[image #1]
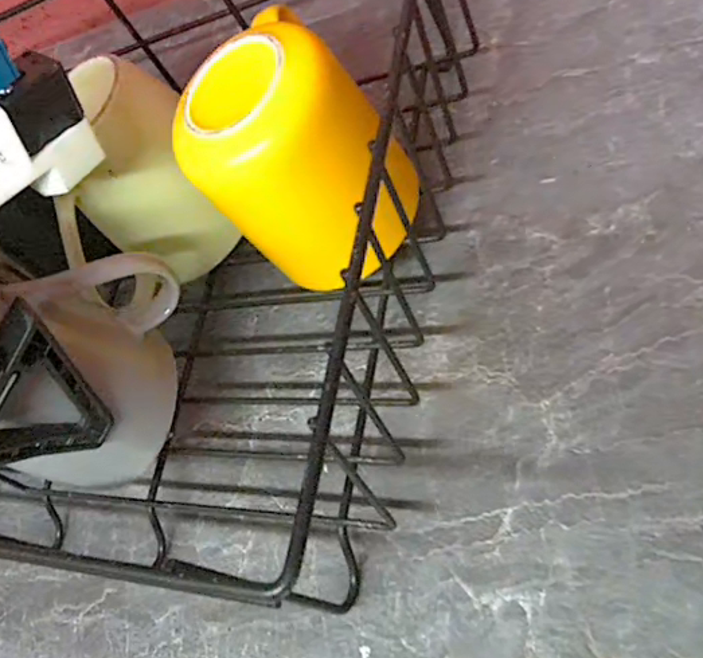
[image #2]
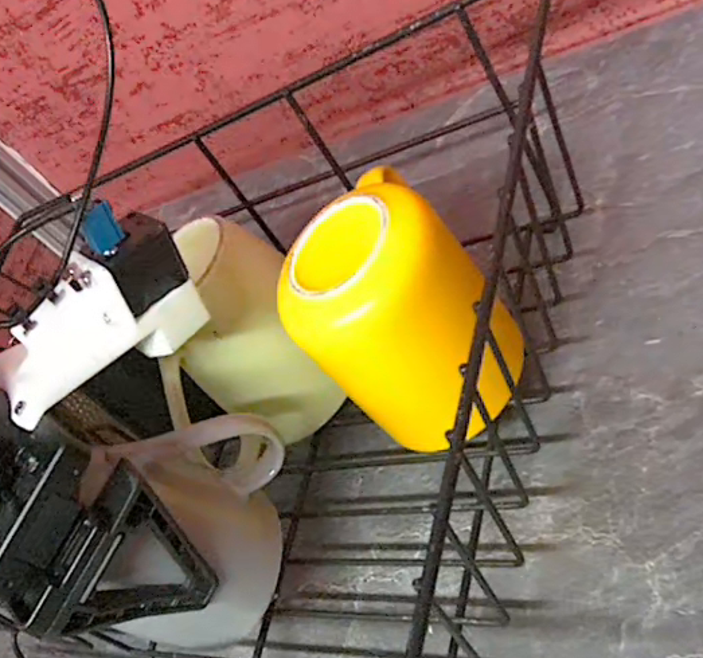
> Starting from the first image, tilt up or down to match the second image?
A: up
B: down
A
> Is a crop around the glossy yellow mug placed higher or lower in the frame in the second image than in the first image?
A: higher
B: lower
B
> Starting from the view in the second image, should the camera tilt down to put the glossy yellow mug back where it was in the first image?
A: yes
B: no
A
